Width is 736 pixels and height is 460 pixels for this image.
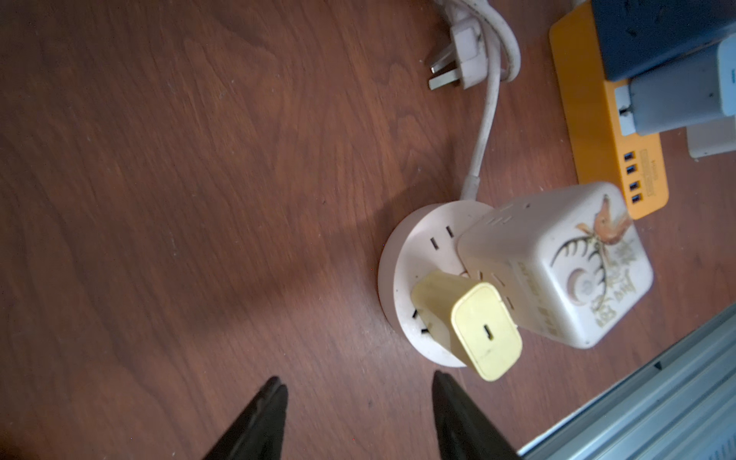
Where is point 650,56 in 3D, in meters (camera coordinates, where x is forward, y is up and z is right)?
(0.159, 0.103, 0.177)

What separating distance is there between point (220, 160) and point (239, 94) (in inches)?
1.53

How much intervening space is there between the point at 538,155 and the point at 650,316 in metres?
0.20

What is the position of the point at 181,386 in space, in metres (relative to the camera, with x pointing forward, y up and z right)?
(0.155, -0.085, -0.109)

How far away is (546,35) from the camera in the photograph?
0.21 meters

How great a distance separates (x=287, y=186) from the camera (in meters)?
0.16

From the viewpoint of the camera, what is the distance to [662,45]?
0.15m

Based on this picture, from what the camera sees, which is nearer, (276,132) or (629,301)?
(629,301)

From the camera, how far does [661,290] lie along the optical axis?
25.4cm

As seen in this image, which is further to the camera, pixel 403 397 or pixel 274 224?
pixel 403 397

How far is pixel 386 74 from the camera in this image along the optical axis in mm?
175

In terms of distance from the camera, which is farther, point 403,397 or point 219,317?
point 403,397

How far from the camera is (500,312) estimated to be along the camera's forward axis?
119 mm

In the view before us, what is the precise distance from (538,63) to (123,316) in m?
0.33

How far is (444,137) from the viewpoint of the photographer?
18.8 cm

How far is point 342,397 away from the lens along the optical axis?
17.9 cm

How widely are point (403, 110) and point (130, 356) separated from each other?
22.0 cm

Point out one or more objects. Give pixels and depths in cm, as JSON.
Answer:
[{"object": "orange power strip", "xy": [598, 130], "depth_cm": 19.7}, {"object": "round pale pink socket", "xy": [414, 246], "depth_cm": 15.4}, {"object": "yellow plug", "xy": [478, 331], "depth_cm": 11.6}, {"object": "white cube adapter", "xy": [558, 262], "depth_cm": 10.7}]
